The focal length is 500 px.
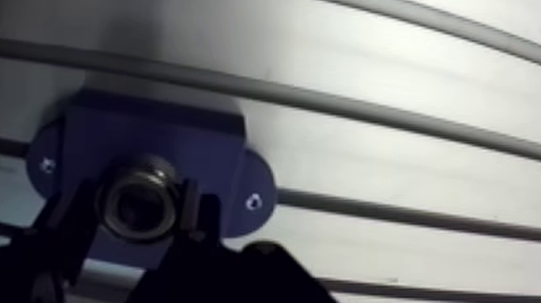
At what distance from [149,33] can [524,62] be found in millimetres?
180

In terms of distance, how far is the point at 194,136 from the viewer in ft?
0.659

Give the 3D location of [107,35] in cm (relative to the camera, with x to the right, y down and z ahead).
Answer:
(-6.9, -5.0, 20.3)

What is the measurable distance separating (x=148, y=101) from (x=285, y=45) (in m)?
0.064

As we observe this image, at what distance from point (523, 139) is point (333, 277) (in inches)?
5.00

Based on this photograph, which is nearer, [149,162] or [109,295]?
[149,162]

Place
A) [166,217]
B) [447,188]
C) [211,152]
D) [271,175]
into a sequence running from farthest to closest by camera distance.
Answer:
[447,188], [271,175], [211,152], [166,217]

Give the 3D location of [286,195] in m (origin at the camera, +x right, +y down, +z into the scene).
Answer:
(0.008, 0.022, 0.248)

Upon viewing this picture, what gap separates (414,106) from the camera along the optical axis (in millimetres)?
229

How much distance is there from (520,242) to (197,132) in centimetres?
20.3

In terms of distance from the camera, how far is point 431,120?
239 millimetres

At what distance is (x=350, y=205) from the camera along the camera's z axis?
25.5 centimetres

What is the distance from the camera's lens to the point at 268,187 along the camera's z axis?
230mm

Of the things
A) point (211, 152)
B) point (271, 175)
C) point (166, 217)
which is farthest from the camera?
point (271, 175)

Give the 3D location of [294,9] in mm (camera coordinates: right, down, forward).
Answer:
(11, -60, 206)

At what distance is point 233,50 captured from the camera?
21.1cm

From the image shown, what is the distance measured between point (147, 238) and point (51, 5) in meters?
0.109

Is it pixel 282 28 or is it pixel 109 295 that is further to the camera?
pixel 109 295

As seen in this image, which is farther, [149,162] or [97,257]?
[97,257]

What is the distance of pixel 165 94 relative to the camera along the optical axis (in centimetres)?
21.6

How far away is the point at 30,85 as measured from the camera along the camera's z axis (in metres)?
0.209

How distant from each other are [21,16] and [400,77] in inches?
6.79

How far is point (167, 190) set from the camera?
6.83 inches
